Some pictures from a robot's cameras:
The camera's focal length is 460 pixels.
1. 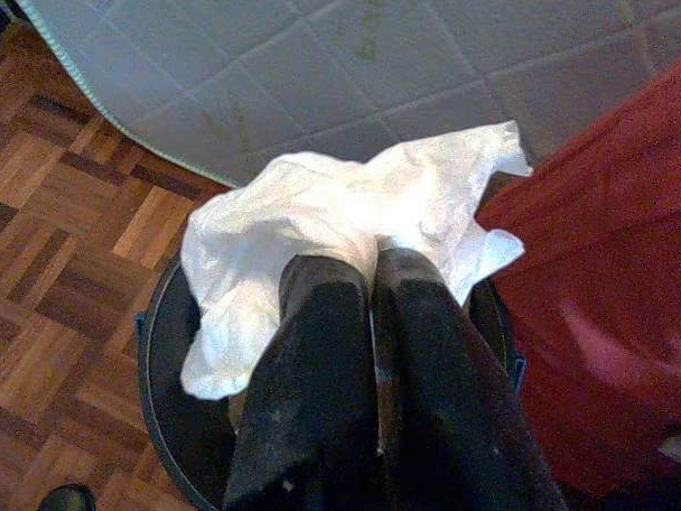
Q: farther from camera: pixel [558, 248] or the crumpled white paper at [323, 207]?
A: pixel [558, 248]
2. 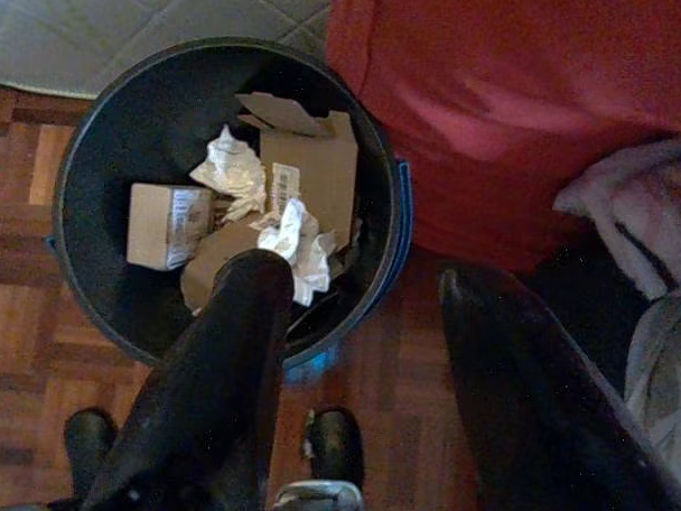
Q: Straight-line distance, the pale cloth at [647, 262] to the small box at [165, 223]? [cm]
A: 44.0 cm
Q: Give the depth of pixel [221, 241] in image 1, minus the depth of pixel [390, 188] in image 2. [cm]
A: -25.2 cm
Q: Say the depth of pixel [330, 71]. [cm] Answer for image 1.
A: 39.6 cm
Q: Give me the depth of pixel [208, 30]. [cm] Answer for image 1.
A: 41.0 cm
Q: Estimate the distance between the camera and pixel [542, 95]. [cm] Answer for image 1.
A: 33.1 cm
